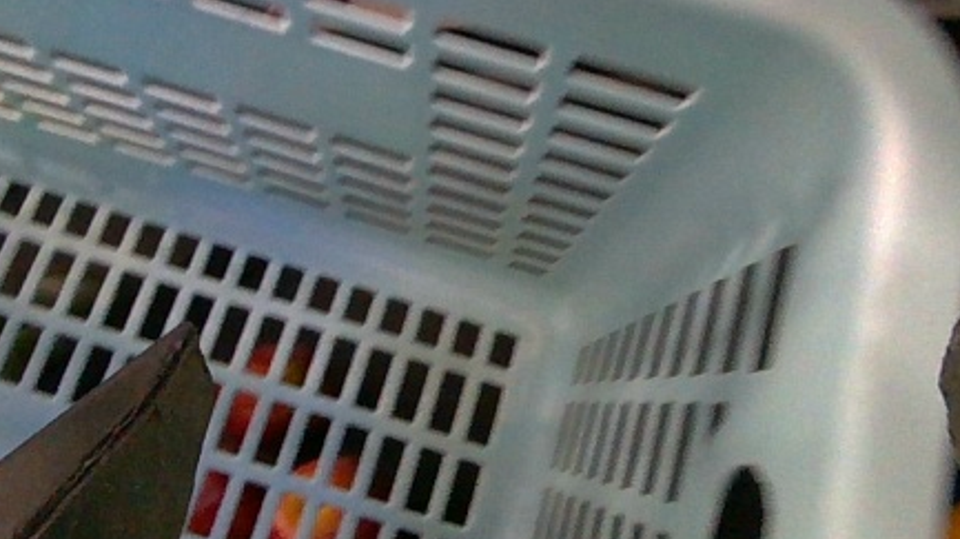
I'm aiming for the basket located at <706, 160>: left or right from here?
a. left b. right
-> b
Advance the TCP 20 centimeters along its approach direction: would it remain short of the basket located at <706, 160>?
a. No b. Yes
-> a
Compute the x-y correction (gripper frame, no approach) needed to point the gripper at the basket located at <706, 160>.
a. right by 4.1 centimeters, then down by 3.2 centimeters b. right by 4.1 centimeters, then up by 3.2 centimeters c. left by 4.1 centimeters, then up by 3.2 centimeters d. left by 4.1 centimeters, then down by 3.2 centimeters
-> a
